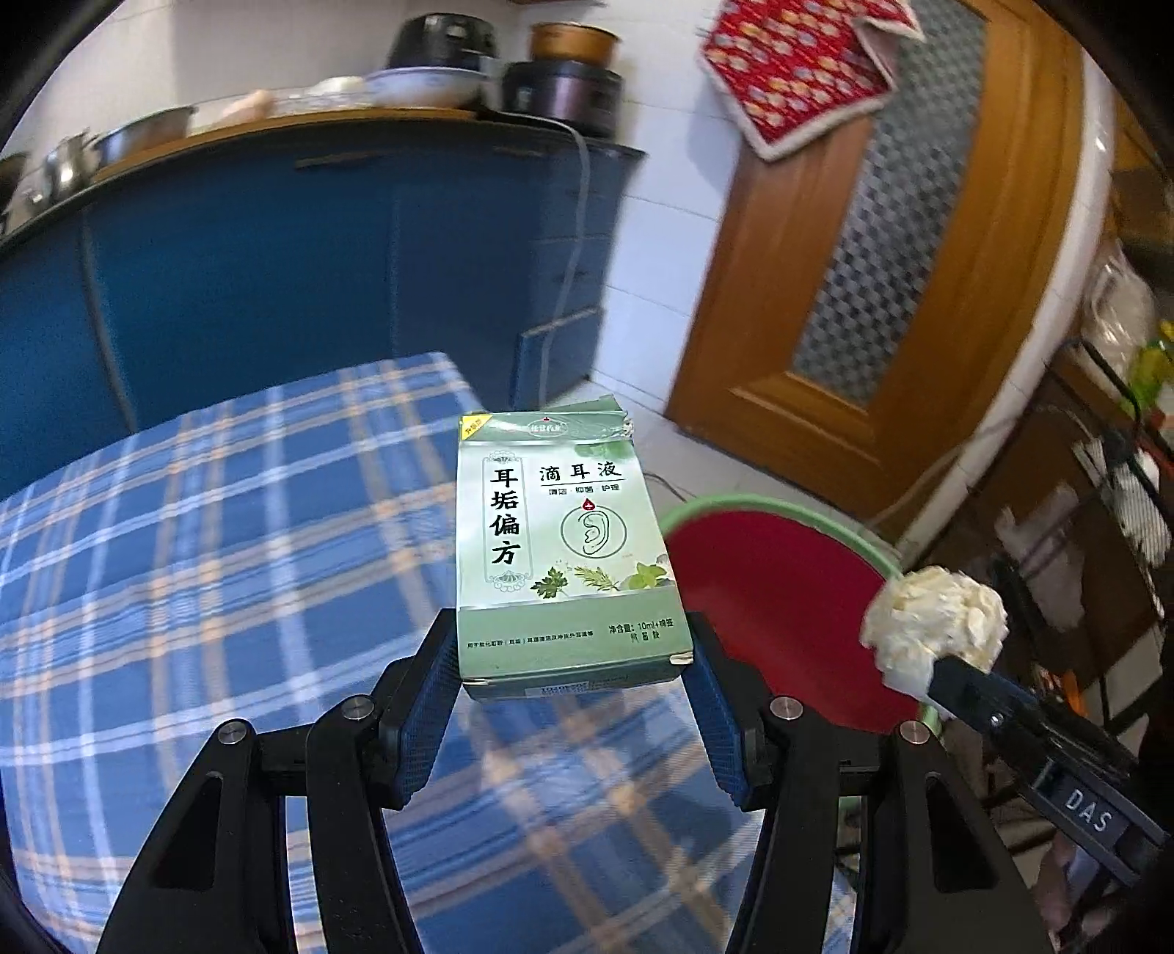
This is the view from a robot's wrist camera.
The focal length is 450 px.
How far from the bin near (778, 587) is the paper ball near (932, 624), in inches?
10.4 inches.
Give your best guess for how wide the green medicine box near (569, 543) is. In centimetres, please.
5.5 centimetres.
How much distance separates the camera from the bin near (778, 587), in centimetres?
38.3 centimetres.
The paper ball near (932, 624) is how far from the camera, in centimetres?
12.6 centimetres.
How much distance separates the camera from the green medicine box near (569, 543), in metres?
0.118 metres.
